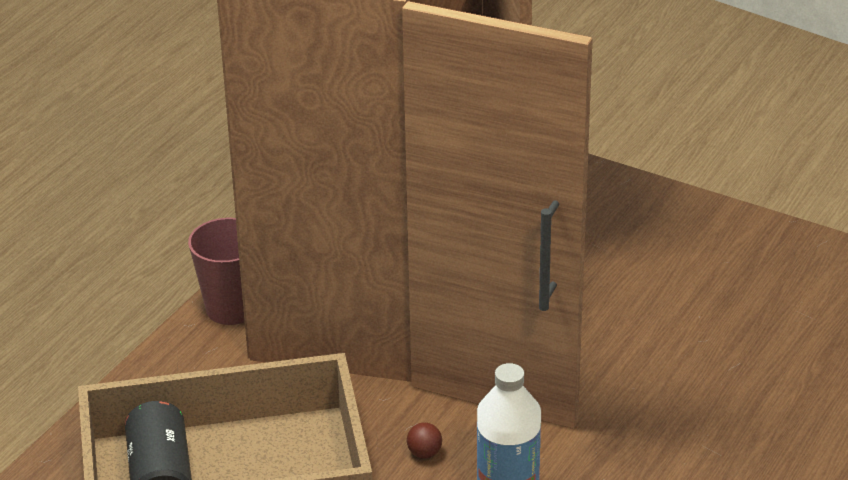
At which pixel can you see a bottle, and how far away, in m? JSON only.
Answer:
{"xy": [508, 429], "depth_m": 2.181}

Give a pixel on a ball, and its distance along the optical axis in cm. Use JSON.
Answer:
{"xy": [424, 440], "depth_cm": 230.6}

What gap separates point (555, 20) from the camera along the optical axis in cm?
484.7

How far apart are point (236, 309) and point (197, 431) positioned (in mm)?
197

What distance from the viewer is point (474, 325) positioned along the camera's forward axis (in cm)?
233.3

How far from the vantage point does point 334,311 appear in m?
2.399

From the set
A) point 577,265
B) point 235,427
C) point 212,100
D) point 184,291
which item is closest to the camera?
point 577,265

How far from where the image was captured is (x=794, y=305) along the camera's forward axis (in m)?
2.540

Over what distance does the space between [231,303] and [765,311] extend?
645 millimetres

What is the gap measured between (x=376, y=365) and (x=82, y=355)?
157.9 cm

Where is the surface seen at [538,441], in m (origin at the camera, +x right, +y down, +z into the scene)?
(0.122, 0.214, 2.216)

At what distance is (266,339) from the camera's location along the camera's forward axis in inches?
96.36

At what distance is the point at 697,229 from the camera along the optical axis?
2667 mm

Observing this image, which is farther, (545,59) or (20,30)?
(20,30)

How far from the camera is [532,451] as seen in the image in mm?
2211

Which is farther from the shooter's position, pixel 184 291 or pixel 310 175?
pixel 184 291

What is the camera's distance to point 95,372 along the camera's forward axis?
386.0 centimetres

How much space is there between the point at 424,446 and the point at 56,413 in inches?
63.36

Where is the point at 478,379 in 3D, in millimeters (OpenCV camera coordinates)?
(62, 159, 2378)
